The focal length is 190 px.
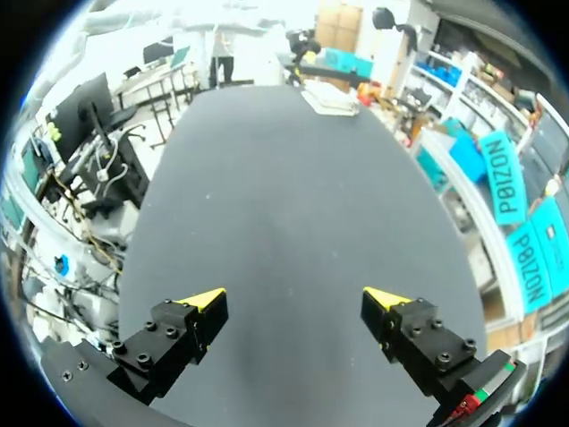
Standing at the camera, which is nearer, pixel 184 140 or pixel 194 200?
pixel 194 200

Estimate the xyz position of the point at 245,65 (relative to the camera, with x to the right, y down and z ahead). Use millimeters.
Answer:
(-652, -2355, 2313)

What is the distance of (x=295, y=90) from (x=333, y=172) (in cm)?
51.9

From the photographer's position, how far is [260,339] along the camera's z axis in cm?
19.5

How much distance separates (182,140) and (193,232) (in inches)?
11.36

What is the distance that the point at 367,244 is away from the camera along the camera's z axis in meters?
0.28

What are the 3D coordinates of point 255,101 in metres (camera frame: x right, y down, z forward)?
(-0.104, -0.385, 0.569)

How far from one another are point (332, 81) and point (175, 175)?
2931mm

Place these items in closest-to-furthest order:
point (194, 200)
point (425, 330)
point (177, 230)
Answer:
1. point (425, 330)
2. point (177, 230)
3. point (194, 200)

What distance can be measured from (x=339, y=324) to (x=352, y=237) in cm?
13.9

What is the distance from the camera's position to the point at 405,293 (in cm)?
23.8

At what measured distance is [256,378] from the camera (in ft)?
0.54

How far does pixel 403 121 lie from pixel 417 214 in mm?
2529

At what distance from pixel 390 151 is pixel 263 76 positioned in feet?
9.23

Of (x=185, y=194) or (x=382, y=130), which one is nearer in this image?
(x=185, y=194)

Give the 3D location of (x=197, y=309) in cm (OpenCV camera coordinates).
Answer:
(-4.4, 4.7, 7.9)

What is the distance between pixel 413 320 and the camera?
0.06 meters

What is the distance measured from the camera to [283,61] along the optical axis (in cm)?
114.9

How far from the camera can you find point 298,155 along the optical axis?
40.1cm

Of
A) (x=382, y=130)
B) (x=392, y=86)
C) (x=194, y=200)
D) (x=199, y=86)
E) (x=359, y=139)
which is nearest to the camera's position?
(x=194, y=200)

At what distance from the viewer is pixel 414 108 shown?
4.909ft

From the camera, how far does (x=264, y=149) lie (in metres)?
0.41

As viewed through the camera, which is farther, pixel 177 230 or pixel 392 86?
pixel 392 86
